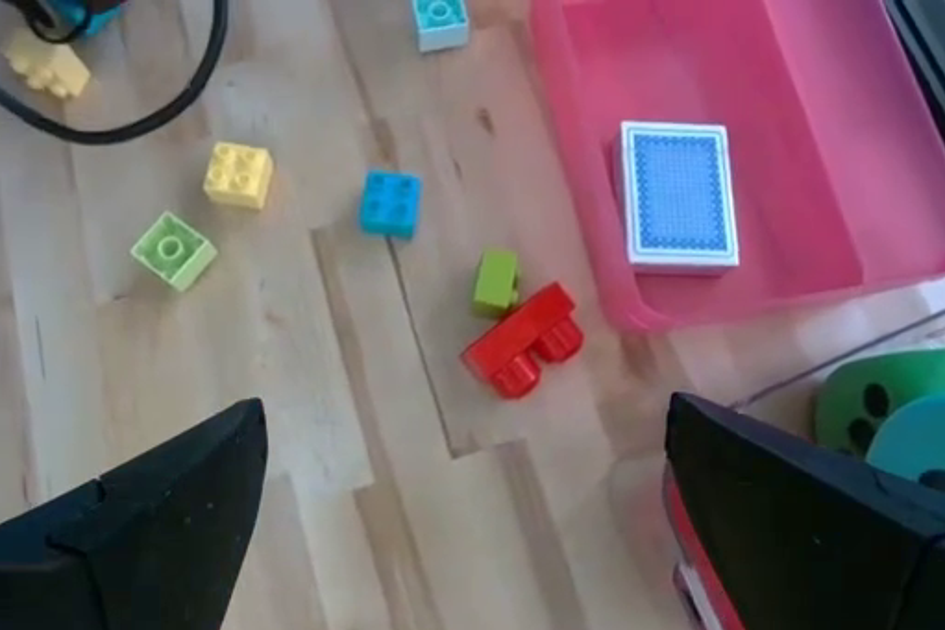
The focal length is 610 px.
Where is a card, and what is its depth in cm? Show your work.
Location: (677, 193)
Edge pixels: (625, 196), (731, 191)
Apparent span = sqrt((731 - 625)**2 + (196 - 191)**2) = 106 px
Physical span ~ 6.3 cm
Depth = focal length * physical span / apparent span = 610 * 6.3 / 106 = 36.3 cm
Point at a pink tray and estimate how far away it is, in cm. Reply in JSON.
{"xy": [890, 222], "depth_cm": 35.0}
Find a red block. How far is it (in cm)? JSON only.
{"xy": [520, 342], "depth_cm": 32.0}
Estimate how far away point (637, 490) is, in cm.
33.3
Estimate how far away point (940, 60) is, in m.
0.39
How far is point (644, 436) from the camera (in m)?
0.34
